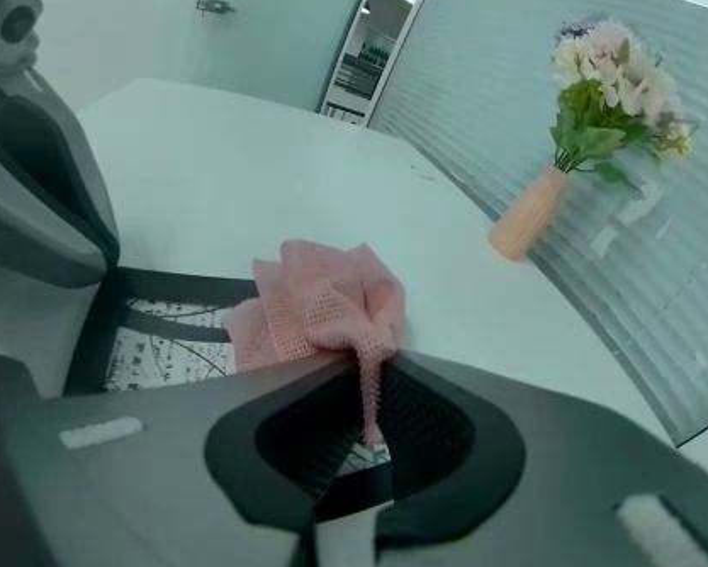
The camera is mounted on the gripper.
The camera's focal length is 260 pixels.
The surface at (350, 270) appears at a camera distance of 13.7 cm.
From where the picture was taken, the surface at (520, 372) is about 17.5 cm away.
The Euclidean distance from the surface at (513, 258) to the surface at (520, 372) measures 18.2 cm.
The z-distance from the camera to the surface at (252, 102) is 37.6 cm.
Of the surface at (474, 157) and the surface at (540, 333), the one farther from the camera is the surface at (474, 157).
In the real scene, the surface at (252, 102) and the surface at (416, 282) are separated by 43.6 cm, point to point.
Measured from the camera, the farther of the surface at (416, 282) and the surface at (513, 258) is the surface at (513, 258).
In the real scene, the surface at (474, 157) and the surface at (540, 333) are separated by 38.0 cm, point to point.
